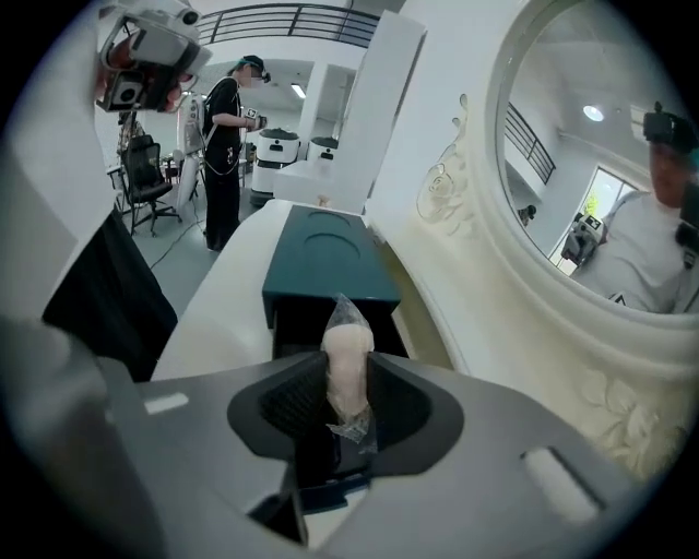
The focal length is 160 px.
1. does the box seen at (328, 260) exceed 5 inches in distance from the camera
Yes
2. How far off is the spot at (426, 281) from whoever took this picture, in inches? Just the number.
8
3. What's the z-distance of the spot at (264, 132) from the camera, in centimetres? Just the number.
152
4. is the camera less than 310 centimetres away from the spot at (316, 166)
Yes
